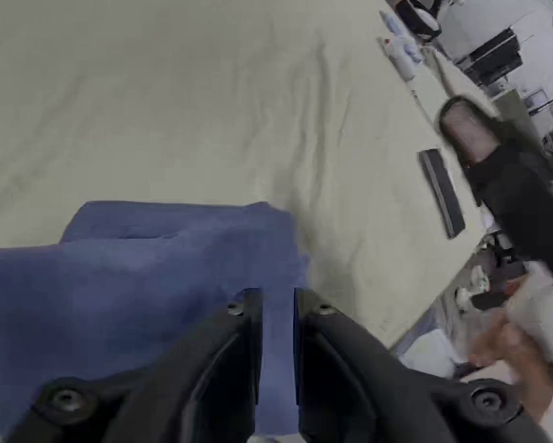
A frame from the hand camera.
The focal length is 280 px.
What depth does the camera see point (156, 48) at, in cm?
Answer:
about 21.2cm
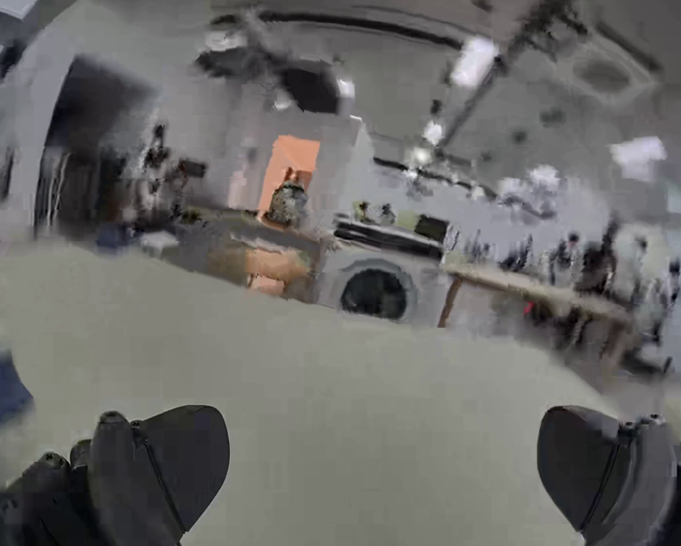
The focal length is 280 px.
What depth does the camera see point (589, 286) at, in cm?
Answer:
about 231.4cm
